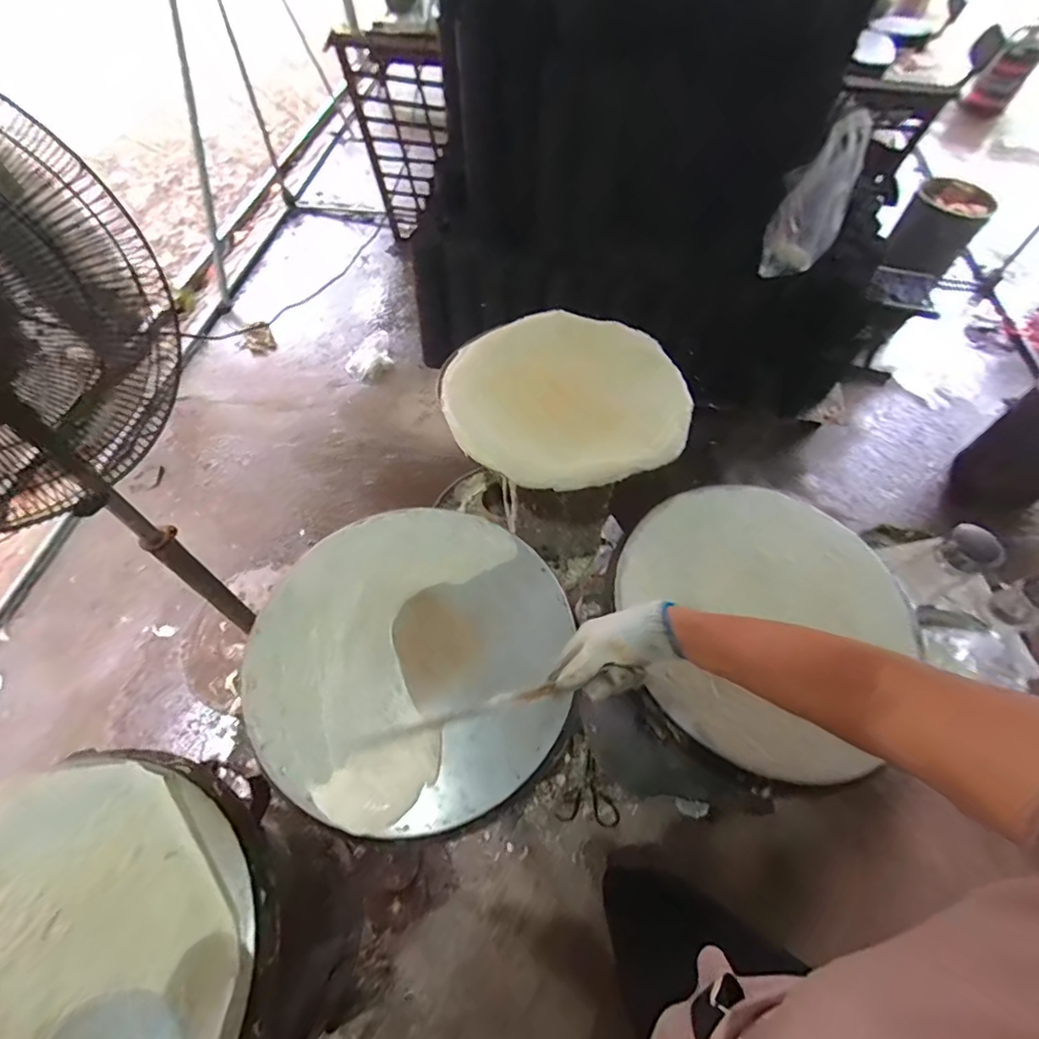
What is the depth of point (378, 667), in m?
0.612
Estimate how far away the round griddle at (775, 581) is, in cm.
67.9
